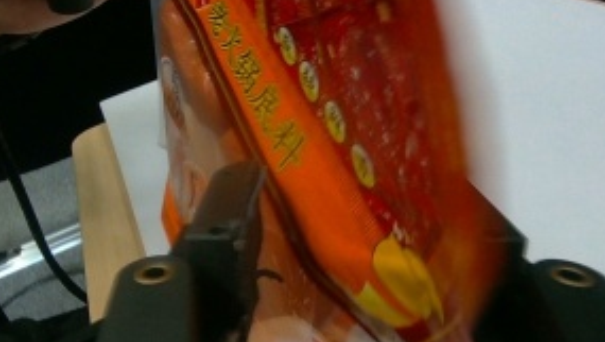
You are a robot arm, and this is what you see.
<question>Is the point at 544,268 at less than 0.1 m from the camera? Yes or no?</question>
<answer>yes</answer>
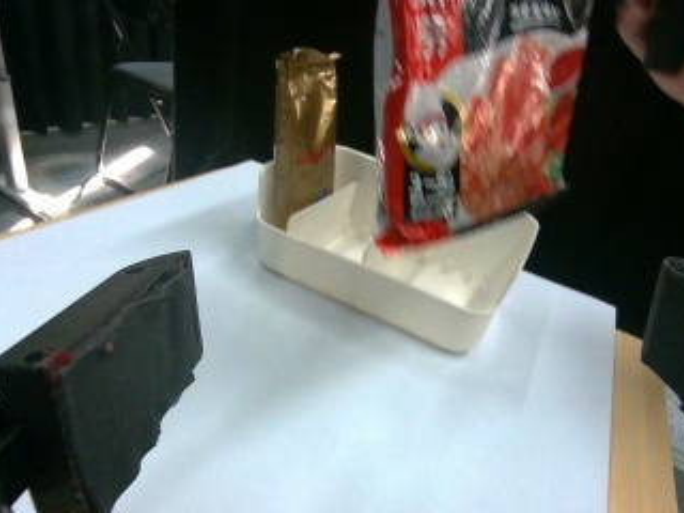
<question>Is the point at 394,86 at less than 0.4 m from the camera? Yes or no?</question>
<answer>yes</answer>
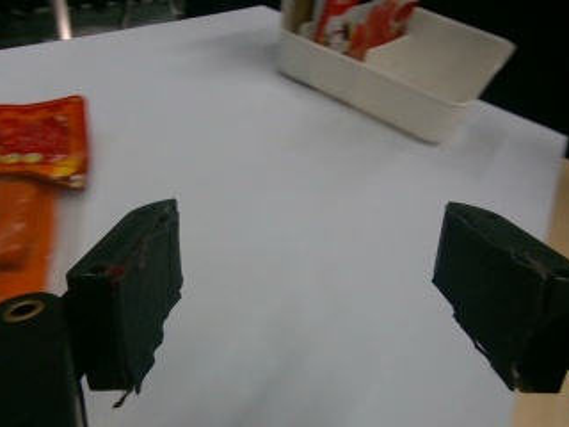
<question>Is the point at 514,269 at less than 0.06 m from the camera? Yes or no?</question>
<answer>no</answer>
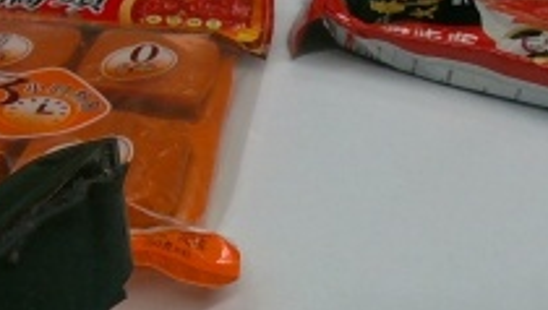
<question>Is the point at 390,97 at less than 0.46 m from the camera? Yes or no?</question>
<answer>yes</answer>
